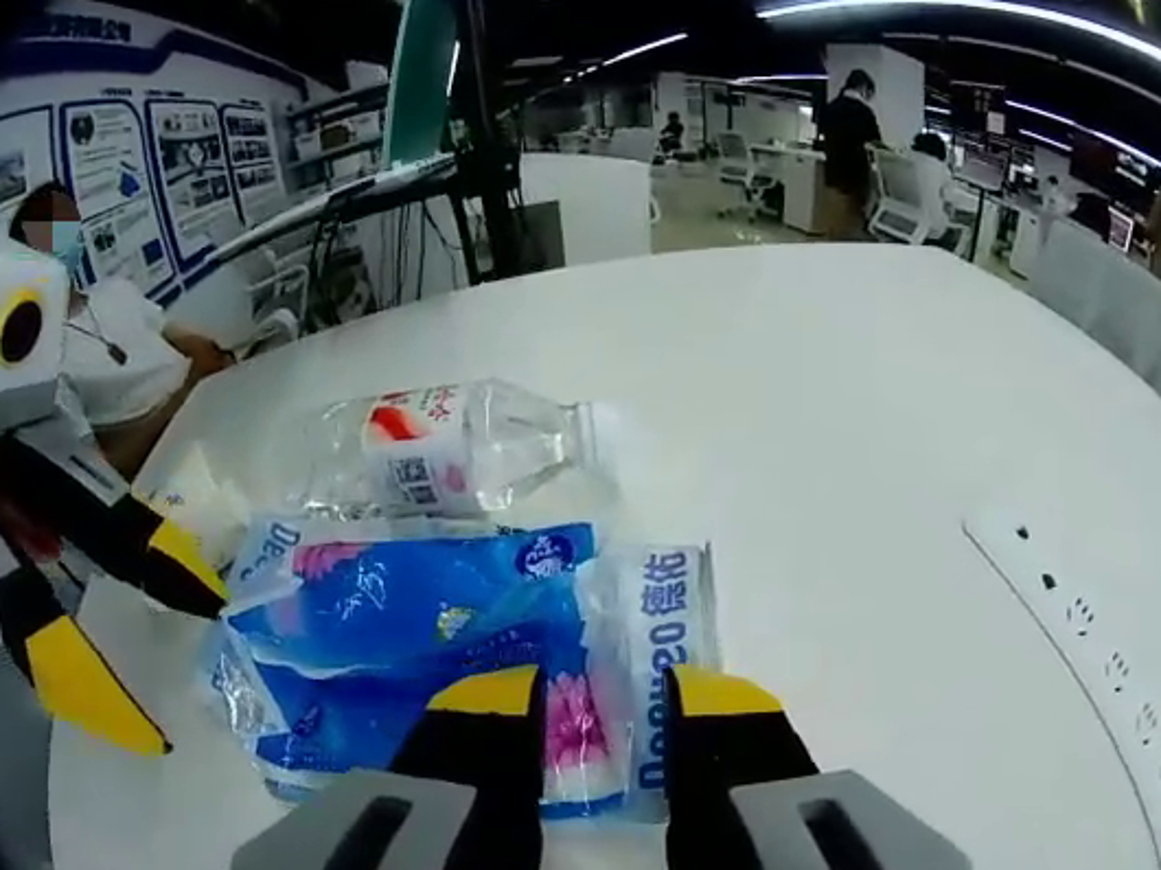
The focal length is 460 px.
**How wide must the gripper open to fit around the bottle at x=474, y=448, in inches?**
2.3 inches

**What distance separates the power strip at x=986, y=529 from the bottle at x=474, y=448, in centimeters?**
26.0 centimeters

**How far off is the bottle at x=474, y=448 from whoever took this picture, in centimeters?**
18.7 centimeters

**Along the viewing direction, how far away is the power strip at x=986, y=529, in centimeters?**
17.6 centimeters

